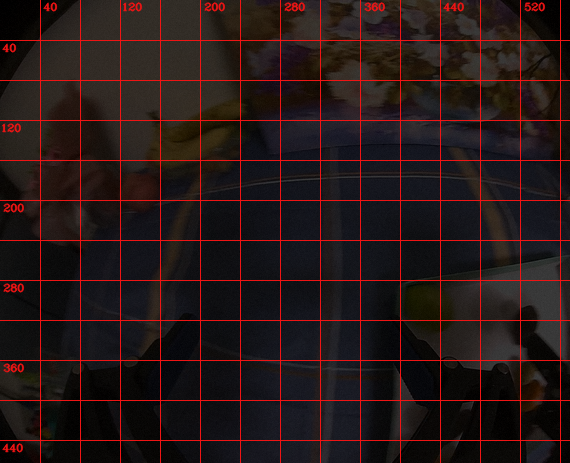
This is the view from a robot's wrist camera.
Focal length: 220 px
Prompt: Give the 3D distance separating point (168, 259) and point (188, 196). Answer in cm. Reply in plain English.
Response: They're about 12.1 cm apart.

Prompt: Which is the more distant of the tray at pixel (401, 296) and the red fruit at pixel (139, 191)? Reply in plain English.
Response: Looks like the red fruit.

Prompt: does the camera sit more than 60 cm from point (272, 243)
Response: No.

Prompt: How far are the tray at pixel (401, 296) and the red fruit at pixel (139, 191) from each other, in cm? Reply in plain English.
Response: About 43.2 cm apart.

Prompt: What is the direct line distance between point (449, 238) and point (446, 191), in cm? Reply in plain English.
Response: It's about 7.0 cm.

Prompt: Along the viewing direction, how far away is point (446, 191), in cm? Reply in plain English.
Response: 21.3 cm.

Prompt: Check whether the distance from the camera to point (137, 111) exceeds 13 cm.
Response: Yes.

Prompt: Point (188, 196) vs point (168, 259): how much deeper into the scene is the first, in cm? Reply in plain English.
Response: I'd say 5.6 cm.

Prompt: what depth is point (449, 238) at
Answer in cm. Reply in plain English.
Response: Close to 18.8 cm.

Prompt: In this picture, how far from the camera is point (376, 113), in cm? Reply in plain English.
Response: Depth: 24.3 cm.

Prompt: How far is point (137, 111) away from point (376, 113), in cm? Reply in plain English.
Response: That's roughly 46.9 cm.

